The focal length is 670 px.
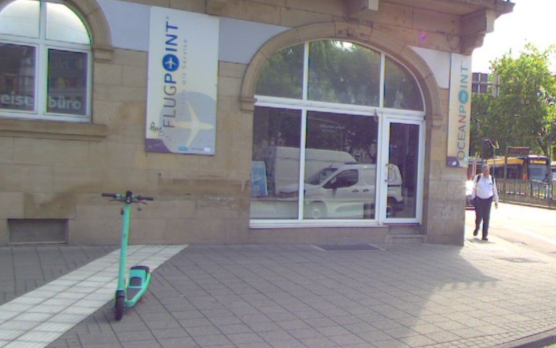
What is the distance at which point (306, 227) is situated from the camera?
12139 mm

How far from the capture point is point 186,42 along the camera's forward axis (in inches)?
444

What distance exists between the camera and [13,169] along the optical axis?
1046 centimetres

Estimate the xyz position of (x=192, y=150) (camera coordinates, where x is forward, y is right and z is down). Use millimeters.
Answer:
(11366, -1338, -363)

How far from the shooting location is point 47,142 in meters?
10.6

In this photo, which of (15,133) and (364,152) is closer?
(15,133)

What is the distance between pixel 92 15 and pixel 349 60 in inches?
175

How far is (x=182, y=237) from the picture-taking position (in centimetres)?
1134

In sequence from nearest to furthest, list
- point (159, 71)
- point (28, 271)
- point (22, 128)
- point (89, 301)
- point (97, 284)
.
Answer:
point (89, 301) → point (97, 284) → point (28, 271) → point (22, 128) → point (159, 71)

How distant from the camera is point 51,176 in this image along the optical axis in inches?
419

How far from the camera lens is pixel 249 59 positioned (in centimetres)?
1164

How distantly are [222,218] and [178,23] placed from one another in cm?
313

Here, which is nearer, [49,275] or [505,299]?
[505,299]

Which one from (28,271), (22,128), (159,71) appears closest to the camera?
(28,271)

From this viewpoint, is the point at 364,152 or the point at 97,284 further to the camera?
the point at 364,152

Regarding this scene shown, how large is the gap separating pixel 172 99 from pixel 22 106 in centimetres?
213

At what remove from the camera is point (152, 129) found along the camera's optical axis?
11.1 m

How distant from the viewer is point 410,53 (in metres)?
12.8

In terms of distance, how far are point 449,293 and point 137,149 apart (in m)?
5.57

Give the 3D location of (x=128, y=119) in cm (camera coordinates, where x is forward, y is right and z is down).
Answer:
(1101, -226, -81)

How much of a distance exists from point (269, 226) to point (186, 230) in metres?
1.44

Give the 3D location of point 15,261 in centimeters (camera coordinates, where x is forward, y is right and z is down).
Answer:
(905, -322, 106)

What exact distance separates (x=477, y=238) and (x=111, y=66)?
854 cm
